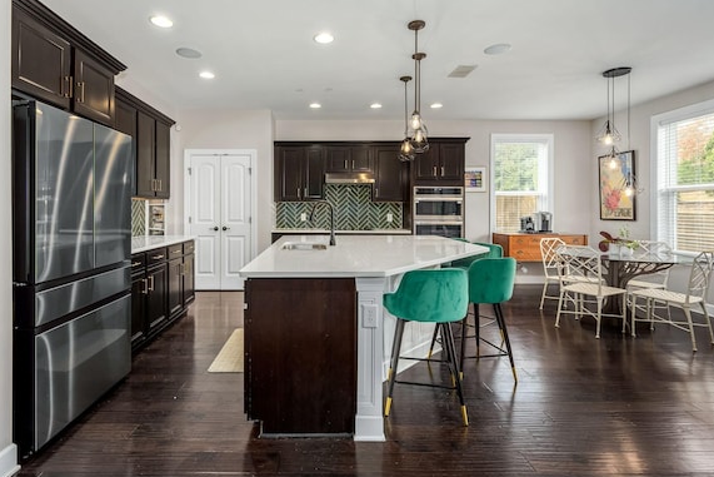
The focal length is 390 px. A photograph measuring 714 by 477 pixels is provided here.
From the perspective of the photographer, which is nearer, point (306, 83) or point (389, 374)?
point (389, 374)

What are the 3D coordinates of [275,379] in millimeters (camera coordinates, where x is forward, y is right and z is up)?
(2090, -428, -741)

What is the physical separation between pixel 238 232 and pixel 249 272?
13.4ft

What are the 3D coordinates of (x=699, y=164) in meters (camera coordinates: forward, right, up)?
(4.79, 4.14, 0.90)

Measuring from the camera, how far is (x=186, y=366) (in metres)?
3.10

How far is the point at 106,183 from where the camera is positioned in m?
2.45

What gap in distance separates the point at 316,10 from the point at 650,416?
3490mm

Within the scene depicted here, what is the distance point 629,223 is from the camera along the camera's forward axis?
231 inches

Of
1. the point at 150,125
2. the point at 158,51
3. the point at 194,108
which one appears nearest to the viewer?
the point at 158,51

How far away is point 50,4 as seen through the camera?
2831mm

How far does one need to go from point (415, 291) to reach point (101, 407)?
6.79ft

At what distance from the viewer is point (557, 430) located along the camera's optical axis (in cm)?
224

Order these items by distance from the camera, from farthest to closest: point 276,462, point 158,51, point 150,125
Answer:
point 150,125 → point 158,51 → point 276,462

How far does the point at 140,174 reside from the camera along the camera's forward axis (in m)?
4.17

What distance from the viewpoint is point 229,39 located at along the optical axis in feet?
11.2

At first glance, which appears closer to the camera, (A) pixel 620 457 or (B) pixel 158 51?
(A) pixel 620 457

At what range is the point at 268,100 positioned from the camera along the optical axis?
535 cm

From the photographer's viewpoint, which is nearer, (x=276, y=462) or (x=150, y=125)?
(x=276, y=462)

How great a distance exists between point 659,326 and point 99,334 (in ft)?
17.0

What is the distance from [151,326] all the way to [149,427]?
1560 millimetres

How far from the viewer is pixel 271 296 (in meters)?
2.07

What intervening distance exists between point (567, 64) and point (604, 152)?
2.87 m

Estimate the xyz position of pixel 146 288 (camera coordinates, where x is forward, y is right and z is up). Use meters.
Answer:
(3.49, -1.87, -0.44)
